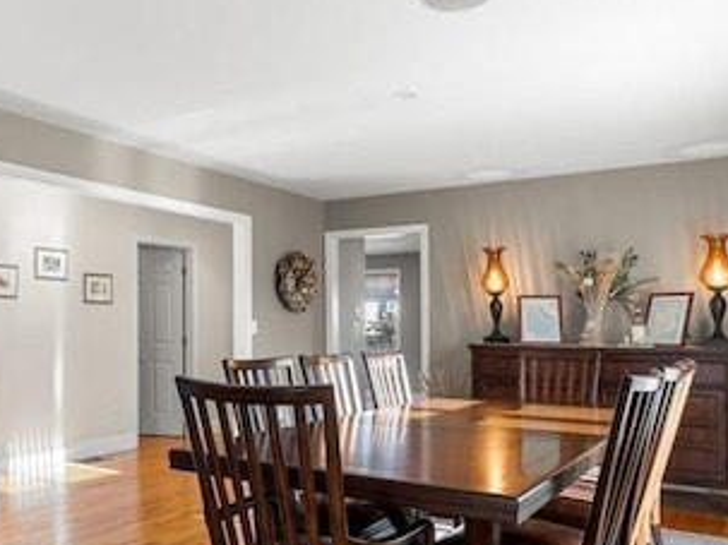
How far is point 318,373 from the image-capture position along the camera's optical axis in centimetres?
347

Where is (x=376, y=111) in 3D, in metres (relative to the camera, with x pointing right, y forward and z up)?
(0.04, 4.17, 0.86)

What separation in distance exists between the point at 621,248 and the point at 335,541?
4449 mm

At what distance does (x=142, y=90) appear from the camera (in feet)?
12.0

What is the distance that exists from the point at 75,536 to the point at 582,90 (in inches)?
135

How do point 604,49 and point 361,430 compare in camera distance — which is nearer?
point 361,430

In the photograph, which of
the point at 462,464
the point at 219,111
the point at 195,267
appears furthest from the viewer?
the point at 195,267

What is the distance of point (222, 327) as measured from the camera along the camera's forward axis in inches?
292

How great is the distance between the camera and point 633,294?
5.64 m

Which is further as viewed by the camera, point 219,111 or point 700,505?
point 700,505

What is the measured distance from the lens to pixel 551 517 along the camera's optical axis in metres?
2.67

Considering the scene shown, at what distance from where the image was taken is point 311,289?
6.57 meters

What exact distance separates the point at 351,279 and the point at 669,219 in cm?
305

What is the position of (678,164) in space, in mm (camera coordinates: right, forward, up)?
(2137, 5604, 726)

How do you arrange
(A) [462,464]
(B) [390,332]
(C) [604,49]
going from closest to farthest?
(A) [462,464] → (C) [604,49] → (B) [390,332]

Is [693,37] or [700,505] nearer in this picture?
[693,37]

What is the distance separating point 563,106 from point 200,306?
4219mm

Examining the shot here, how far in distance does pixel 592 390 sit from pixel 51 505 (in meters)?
3.44

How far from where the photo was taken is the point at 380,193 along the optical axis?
664 centimetres

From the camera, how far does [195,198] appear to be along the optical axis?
17.5ft

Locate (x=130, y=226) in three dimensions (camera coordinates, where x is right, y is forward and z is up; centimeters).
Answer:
(-218, 684, 42)

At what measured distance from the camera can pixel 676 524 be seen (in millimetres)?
4500

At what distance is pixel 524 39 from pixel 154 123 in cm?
210
